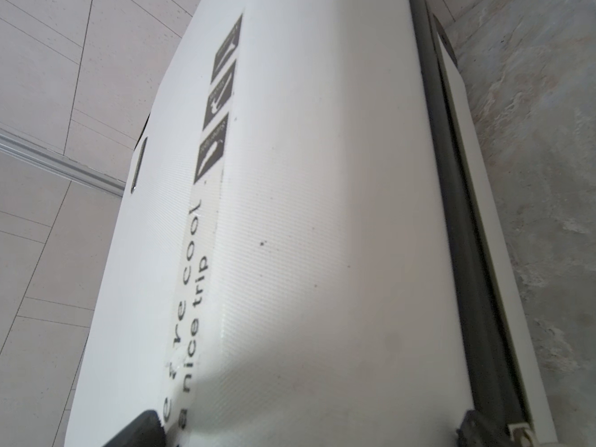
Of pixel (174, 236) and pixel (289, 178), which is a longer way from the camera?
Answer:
pixel (174, 236)
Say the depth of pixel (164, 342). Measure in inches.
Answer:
4.4
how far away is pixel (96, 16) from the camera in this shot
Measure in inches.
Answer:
17.7
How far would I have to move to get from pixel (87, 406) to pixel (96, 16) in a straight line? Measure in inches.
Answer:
18.7
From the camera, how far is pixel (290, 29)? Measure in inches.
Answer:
4.8
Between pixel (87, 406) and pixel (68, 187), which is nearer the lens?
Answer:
pixel (87, 406)
